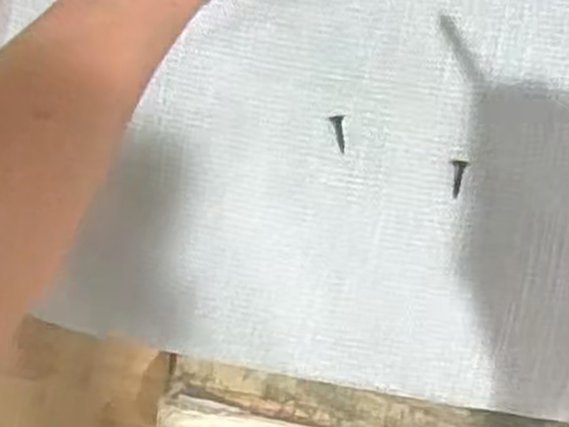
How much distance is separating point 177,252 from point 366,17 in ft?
0.500

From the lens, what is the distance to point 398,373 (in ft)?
1.323

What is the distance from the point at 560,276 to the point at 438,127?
9.4 centimetres

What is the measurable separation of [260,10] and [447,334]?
18.4 centimetres

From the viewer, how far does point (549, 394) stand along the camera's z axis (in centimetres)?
40.6

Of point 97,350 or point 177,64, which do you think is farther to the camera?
point 97,350

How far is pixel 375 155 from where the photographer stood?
393 millimetres

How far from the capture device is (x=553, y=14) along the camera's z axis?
0.394 metres

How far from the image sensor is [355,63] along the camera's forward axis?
389 mm

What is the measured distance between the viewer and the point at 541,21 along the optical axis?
1.292 feet

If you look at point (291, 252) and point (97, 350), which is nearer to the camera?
point (291, 252)

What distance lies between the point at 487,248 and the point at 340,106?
0.327 feet

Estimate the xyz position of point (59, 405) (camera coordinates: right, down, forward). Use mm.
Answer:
(-138, 117, 478)

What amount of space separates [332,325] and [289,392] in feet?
0.157

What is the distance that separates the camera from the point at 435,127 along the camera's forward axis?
39.1cm

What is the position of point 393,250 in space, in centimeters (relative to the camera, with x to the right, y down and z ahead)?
(5.3, 1.7, 39.9)

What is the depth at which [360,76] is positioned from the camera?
0.390 m

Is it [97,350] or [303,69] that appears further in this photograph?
[97,350]

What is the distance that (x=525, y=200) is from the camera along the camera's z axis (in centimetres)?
39.9

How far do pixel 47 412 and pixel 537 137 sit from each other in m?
0.322

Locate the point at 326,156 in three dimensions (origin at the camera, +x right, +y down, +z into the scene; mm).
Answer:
(20, -29, 393)
